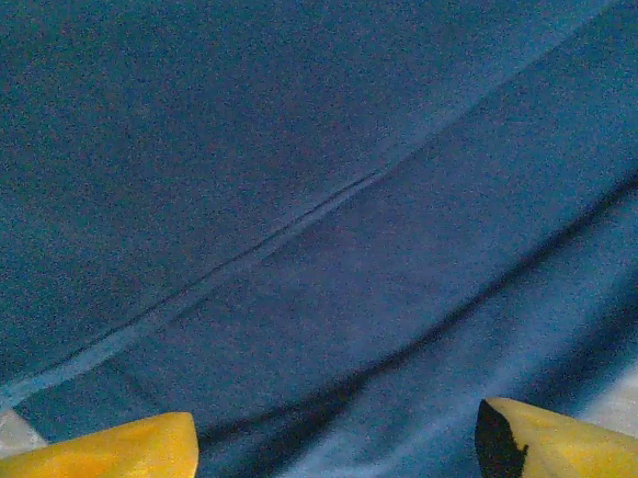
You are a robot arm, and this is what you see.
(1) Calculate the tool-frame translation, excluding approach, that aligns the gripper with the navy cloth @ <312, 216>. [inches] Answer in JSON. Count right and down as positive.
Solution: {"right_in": -0.3, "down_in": -1.1}
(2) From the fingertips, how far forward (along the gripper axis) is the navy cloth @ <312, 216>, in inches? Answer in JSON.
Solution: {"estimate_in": 2.1}
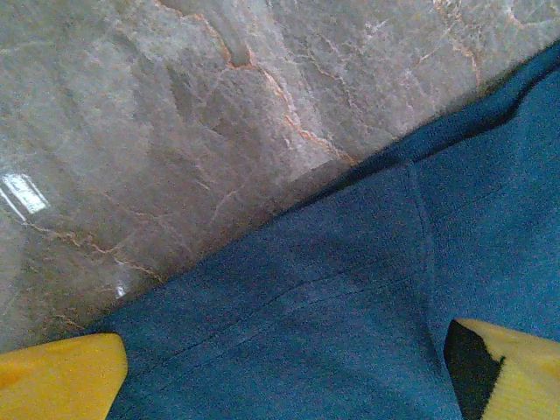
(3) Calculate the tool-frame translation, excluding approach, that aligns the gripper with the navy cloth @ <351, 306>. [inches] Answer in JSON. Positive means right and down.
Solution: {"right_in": 0.7, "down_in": -0.4}
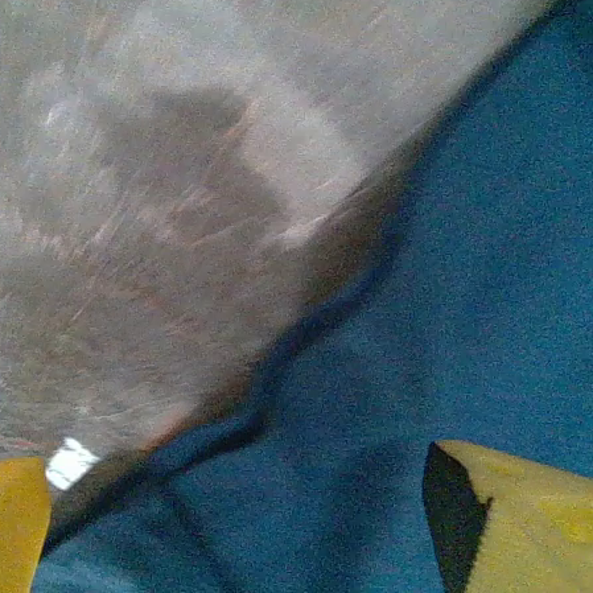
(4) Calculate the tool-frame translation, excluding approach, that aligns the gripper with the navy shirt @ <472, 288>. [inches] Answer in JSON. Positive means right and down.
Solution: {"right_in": 2.0, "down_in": -0.8}
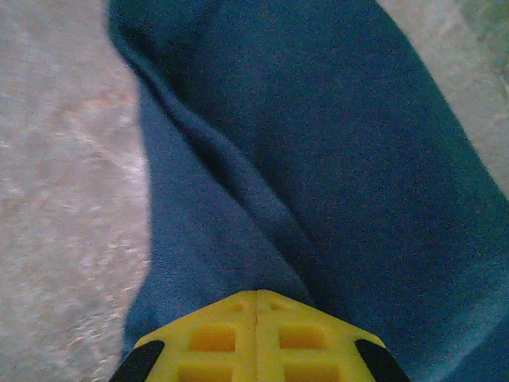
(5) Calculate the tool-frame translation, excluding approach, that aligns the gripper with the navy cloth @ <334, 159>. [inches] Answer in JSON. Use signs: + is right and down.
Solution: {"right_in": 0.8, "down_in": -1.7}
